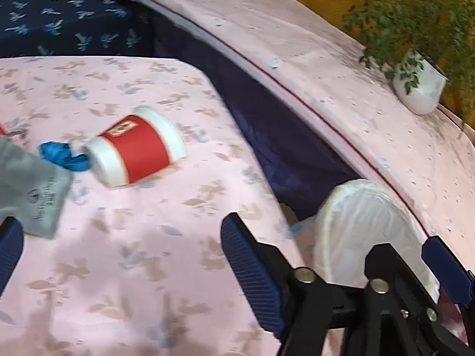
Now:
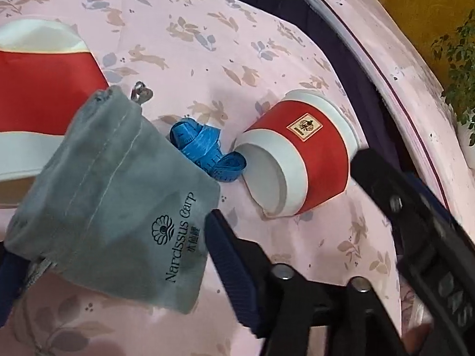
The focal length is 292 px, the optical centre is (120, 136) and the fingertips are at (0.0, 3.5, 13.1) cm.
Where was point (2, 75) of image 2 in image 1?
out of view
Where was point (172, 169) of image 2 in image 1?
[33, 166]
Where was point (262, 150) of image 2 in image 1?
[88, 147]
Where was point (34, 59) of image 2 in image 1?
out of view
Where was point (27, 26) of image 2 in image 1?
out of view
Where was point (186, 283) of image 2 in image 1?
[48, 221]
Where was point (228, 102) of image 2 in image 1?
[88, 129]
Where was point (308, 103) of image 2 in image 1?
[133, 114]
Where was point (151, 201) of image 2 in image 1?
[21, 179]
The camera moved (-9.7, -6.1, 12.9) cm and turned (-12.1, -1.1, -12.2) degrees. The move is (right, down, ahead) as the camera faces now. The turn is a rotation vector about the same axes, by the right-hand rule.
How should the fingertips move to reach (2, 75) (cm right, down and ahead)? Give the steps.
Same point in image 1: out of view, so can't triangulate
Depth by eye: about 11.6 cm
Right of the camera: about -5.1 cm
Down from the camera: about -2.6 cm
From the fingertips = (right, down, depth) - fingertips = (-5.1, -2.6, 11.6) - (0.0, 3.5, 13.1) = (-5.1, -6.1, -1.5) cm
If I closed now, would that point be between the fingertips? no
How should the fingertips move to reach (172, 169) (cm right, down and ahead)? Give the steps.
Same point in image 1: (33, 166)
Lens distortion: small
Without the rotation = (33, 166) rotated by (12.1, 1.1, 12.2) degrees = (41, 86)
Disparity in x = 41 - 172 = -131 px
Pixels from centre = 41 - 120 = -79 px
Depth = (focal length * move right - pixels from centre * move ahead) / disparity = (292 * (-9.7) - (-79) * 12.9) / (-131) = (-2832.4 - (-1019.1)) / (-131) = -1813.3 / (-131) = 13.8 cm
Right of the camera = (x - centre x) * depth / focal length = (172 - 120) * 13.8 / 292 = 2.5 cm
Down from the camera = (y - centre y) * depth / focal length = (169 - 136) * 13.8 / 292 = 1.6 cm
From the fingertips = (right, down, depth) - fingertips = (2.5, 1.6, 13.8) - (0.0, 3.5, 13.1) = (2.5, -1.9, 0.7) cm
If I closed now, would that point be between the fingertips? maybe
